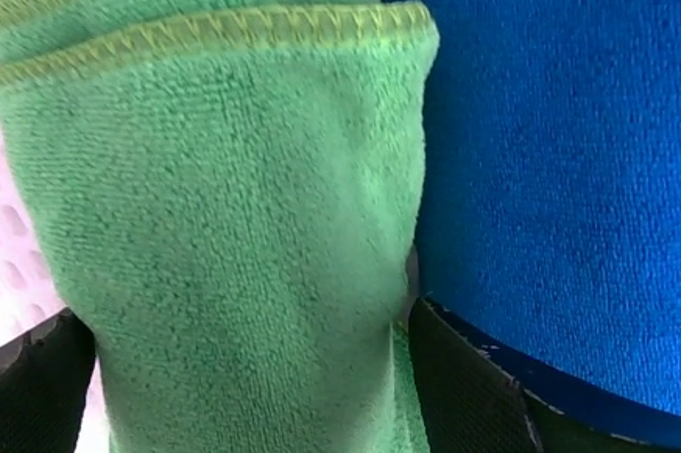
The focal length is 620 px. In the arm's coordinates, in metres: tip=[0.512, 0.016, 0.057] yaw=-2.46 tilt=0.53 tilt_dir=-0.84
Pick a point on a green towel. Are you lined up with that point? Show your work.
Green towel: pixel (222, 251)
Where the gripper would land: (253, 301)
Error right in the image ≈ -0.003 m
Error up in the image ≈ 0.026 m
Image right, in the arm's axes = (cos(yaw), sin(yaw)) = (cos(-2.46), sin(-2.46)) = (-0.777, -0.630)
Image up, in the arm's axes = (-sin(yaw), cos(yaw)) = (0.630, -0.777)
Move = error right × image right + error up × image up = -0.003 × (-0.777, -0.630) + 0.026 × (0.630, -0.777) = (0.019, -0.018) m
New position = tip + move = (0.512, 0.016) + (0.019, -0.018) = (0.531, -0.002) m
Length of the move = √(0.019² + (-0.018)²) = 0.026 m
Lined up (within 0.02 m)? 0.026 ≥ 0.02, so no
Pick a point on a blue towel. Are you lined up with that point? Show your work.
Blue towel: pixel (580, 126)
Where the gripper would land: (253, 301)
Error right in the image ≈ 0.061 m
Error up in the image ≈ 0.045 m
Image right, in the arm's axes = (cos(yaw), sin(yaw)) = (cos(-2.46), sin(-2.46)) = (-0.777, -0.630)
Image up, in the arm's axes = (-sin(yaw), cos(yaw)) = (0.630, -0.777)
Move = error right × image right + error up × image up = 0.061 × (-0.777, -0.630) + 0.045 × (0.630, -0.777) = (-0.019, -0.073) m
New position = tip + move = (0.512, 0.016) + (-0.019, -0.073) = (0.493, -0.057) m
Length of the move = √((-0.019)² + (-0.073)²) = 0.075 m
Lined up (within 0.02 m)? 0.075 ≥ 0.02, so no
